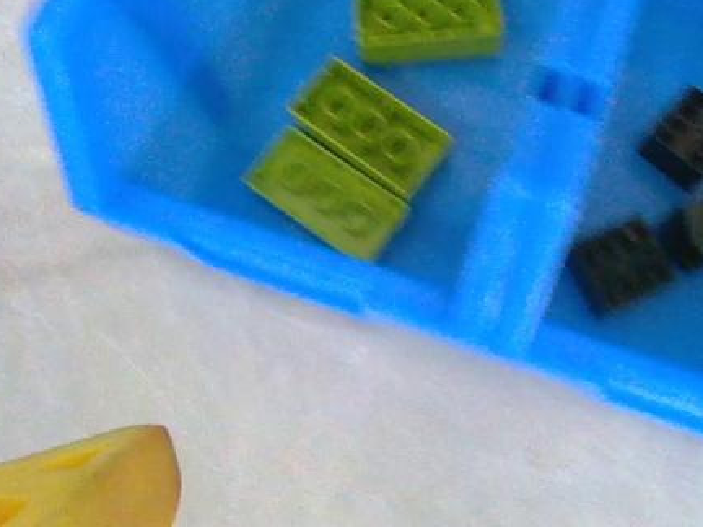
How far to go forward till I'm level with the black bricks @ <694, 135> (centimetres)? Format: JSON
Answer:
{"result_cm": 18.7}
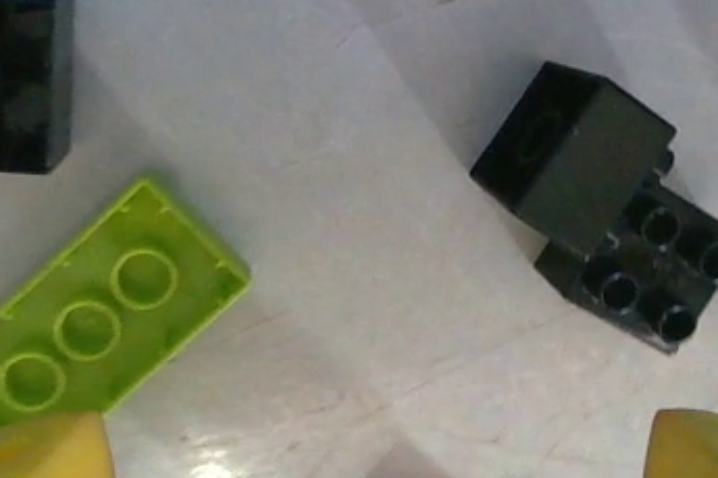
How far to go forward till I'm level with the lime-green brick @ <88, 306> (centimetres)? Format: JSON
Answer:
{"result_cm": 6.6}
